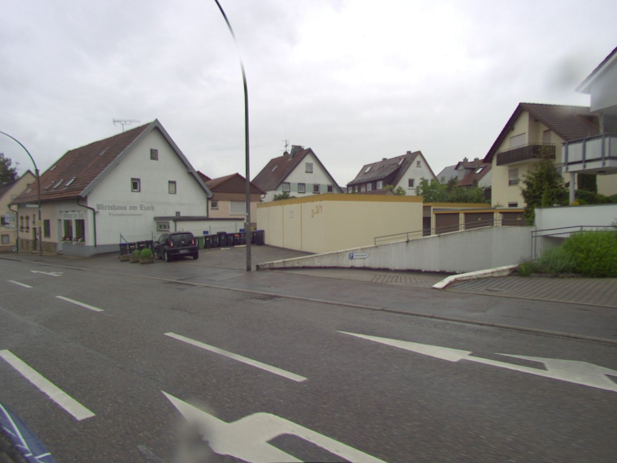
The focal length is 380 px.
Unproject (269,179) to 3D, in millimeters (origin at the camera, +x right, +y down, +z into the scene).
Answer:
(-4756, -6249, 47575)

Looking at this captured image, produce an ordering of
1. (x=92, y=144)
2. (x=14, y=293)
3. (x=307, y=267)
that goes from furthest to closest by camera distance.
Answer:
(x=92, y=144) > (x=307, y=267) > (x=14, y=293)

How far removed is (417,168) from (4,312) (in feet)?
152

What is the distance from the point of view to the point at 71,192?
29.4 m

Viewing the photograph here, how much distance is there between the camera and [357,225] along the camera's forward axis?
19324 mm

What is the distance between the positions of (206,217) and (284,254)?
661 inches

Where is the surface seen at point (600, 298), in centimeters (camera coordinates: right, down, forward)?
(585, 129, 756)

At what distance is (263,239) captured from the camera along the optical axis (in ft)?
91.7

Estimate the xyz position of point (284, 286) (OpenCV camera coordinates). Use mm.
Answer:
(-639, 1459, 10491)

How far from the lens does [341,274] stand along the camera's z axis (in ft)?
41.1

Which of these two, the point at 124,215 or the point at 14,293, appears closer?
the point at 14,293

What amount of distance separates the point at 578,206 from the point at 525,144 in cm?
1749

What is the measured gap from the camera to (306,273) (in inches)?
511

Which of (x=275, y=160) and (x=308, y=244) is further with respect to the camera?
(x=275, y=160)

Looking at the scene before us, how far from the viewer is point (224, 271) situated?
1411 cm

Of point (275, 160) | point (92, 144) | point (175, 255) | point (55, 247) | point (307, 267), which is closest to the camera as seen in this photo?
point (307, 267)

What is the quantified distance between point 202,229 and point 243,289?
73.1 ft

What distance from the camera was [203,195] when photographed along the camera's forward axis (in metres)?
35.3

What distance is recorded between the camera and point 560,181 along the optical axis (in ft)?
59.2

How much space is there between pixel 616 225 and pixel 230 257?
16.8 metres

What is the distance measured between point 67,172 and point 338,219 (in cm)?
3078

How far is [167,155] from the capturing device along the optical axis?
107ft

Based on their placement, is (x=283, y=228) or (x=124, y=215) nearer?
(x=283, y=228)
